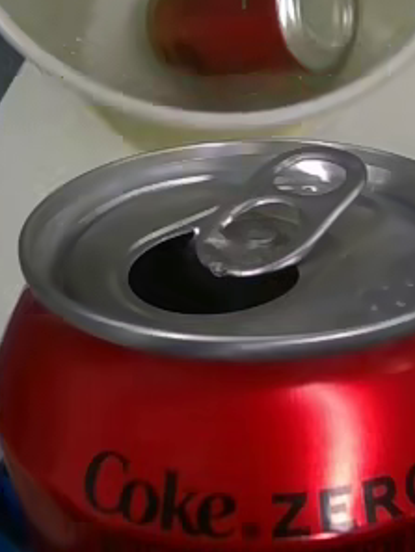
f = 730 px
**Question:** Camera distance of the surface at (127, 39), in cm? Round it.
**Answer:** That's 47 cm.

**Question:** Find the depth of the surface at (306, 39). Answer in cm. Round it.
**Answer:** Estimated at 37 cm.

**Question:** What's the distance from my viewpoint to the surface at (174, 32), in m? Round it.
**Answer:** Looks like 0.44 m.

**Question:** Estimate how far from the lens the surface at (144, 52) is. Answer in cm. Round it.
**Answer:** It's about 48 cm away.

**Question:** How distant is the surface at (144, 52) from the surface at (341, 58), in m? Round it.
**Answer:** Around 0.15 m, point to point.

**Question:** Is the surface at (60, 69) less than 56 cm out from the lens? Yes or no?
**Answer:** Yes

